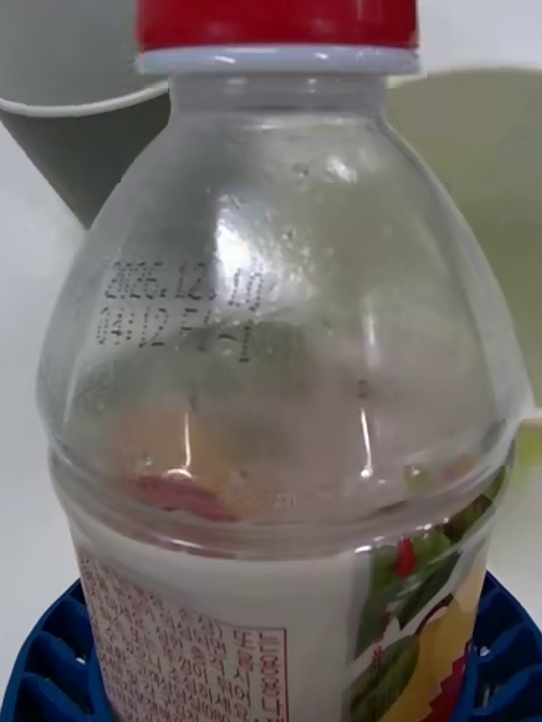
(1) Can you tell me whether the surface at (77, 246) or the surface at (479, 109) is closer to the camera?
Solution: The surface at (479, 109)
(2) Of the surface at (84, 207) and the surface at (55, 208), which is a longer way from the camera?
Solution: The surface at (55, 208)
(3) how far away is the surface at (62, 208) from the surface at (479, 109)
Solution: 44.2 cm
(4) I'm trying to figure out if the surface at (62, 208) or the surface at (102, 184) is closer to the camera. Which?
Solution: The surface at (102, 184)
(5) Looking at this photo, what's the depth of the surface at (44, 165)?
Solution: 39.7 cm
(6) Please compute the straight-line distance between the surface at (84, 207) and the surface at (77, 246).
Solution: 16.6 cm
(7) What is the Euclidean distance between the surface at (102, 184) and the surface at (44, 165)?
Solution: 4.4 cm
